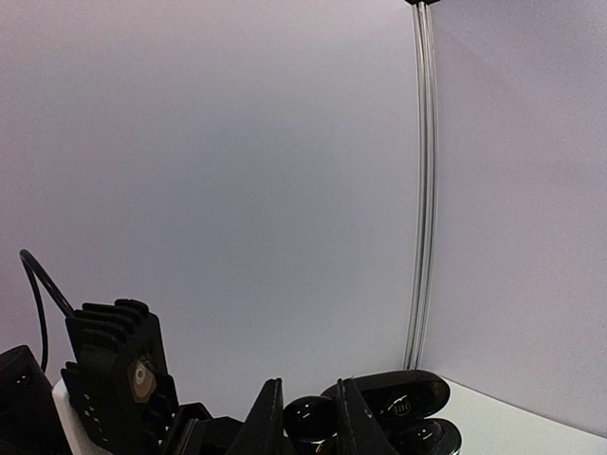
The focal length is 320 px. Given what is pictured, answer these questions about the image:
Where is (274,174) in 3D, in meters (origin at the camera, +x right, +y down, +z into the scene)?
(-0.046, -0.078, 0.486)

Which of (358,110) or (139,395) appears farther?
(358,110)

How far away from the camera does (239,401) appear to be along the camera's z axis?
0.488 meters

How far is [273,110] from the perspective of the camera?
0.473 m

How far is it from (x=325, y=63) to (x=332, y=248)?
0.327m

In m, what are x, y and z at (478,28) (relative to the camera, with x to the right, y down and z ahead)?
(0.378, -0.431, 0.544)

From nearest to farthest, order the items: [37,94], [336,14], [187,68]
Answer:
[37,94]
[187,68]
[336,14]

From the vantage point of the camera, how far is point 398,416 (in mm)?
104

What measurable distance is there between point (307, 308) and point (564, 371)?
535 millimetres

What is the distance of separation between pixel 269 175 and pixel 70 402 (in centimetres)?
43.2

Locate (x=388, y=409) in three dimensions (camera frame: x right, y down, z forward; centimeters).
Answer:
(3.1, 6.7, 10.3)

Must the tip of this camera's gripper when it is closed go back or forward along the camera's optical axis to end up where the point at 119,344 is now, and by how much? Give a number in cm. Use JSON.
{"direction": "back", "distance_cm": 1.9}

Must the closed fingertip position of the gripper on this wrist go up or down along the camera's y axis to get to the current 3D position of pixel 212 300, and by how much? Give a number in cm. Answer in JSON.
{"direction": "down", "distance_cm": 5.5}

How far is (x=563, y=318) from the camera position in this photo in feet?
1.512

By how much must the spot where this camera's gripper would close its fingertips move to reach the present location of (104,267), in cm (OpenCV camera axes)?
(-25.6, 0.0, 26.3)

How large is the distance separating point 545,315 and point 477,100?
46.1 cm

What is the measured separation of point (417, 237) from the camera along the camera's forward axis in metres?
0.712

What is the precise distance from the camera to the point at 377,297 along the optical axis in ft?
2.145

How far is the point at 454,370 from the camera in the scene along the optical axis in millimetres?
663

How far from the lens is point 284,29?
0.463 m

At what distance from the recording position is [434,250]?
70.9 cm

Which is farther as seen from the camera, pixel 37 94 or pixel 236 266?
pixel 236 266

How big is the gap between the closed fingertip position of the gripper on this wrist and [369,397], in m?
0.025

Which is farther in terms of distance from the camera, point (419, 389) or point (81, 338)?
point (419, 389)

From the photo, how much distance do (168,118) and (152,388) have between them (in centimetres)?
37.5

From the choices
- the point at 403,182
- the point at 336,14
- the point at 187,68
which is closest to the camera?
the point at 187,68

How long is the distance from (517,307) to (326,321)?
39.1 cm
